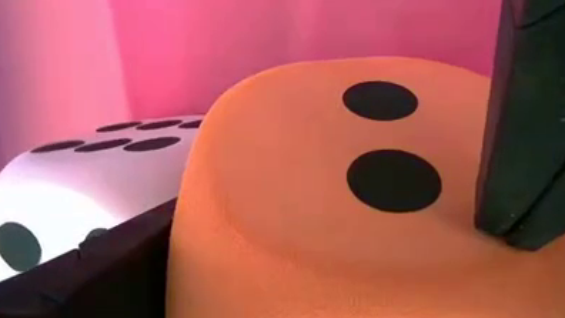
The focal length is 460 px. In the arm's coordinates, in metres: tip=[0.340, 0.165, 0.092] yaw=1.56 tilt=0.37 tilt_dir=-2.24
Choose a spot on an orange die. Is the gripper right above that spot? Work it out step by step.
Orange die: pixel (365, 244)
Going straight down, the gripper lands at: (370, 213)
Offset right in the picture ≈ 0.007 m
Offset up in the picture ≈ 0.007 m, ignoring height (the point only appears below the landing spot because of the viewpoint)
Picture right, in the arm's axes = (cos(yaw), sin(yaw)) = (cos(1.56), sin(1.56)) = (0.011, 1.000)
Picture up, in the arm's axes = (-sin(yaw), cos(yaw)) = (-1.000, 0.011)
Move = offset right · picture right + offset up · picture up = 0.007 · (0.011, 1.000) + 0.007 · (-1.000, 0.011) = (-0.007, 0.007) m
Goal = tip + move = (0.340, 0.165) + (-0.007, 0.007) = (0.333, 0.172) m
Length of the move = √((-0.007)² + 0.007²) = 0.010 m
Lined up (within 0.02 m)? 0.010 < 0.02, so yes
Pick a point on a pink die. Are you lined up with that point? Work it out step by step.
Pink die: pixel (54, 193)
Going straight down, the gripper lands at: (370, 213)
Offset right in the picture ≈ -0.087 m
Offset up in the picture ≈ 0.001 m
Picture right, in the arm's axes = (cos(yaw), sin(yaw)) = (cos(1.56), sin(1.56)) = (0.011, 1.000)
Picture up, in the arm's axes = (-sin(yaw), cos(yaw)) = (-1.000, 0.011)
Move = offset right · picture right + offset up · picture up = -0.087 · (0.011, 1.000) + 0.001 · (-1.000, 0.011) = (-0.002, -0.087) m
Goal = tip + move = (0.340, 0.165) + (-0.002, -0.087) = (0.338, 0.078) m
Length of the move = √((-0.002)² + (-0.087)²) = 0.087 m
Lined up (within 0.02 m)? 0.087 ≥ 0.02, so no
